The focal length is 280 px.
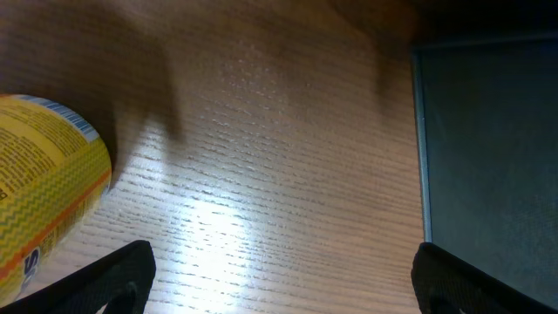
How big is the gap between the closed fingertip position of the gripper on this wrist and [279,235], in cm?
5.9

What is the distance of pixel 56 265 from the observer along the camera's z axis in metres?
0.14

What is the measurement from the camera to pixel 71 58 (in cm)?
11.1

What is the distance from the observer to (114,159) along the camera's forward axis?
0.415 ft

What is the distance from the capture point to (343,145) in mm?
142

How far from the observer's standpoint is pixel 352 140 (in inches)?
5.59

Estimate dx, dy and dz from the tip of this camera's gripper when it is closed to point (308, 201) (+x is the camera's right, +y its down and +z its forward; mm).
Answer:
(16, -10, 55)

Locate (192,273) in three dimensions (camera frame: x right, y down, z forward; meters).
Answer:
(-0.048, 0.063, 0.153)

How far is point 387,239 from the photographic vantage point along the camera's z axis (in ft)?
0.55

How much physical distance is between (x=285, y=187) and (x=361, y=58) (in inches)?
2.81

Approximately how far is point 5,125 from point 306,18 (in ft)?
0.36

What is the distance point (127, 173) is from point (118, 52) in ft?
0.17

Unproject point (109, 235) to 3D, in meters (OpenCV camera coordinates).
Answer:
(-0.084, 0.038, 0.138)

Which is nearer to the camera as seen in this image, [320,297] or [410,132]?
[410,132]

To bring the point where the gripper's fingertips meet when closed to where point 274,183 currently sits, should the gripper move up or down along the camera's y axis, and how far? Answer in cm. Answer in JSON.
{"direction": "up", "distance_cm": 2.0}

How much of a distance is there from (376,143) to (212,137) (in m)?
0.08

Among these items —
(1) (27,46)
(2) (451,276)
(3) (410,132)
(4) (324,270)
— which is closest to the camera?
(2) (451,276)

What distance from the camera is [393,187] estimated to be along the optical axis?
0.510ft

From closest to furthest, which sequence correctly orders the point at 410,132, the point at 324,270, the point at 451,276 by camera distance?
the point at 451,276, the point at 410,132, the point at 324,270

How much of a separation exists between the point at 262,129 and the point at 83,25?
0.08 meters

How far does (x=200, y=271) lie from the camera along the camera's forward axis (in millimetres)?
154

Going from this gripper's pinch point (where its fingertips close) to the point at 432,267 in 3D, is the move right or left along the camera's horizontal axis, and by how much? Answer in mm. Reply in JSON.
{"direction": "right", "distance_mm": 45}

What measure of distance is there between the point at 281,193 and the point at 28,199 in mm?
98

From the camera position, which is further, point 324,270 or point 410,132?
point 324,270

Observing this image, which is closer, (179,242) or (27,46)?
(27,46)

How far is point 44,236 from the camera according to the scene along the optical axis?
0.08 m

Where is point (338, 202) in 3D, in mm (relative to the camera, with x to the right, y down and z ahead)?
(31, 25, 153)
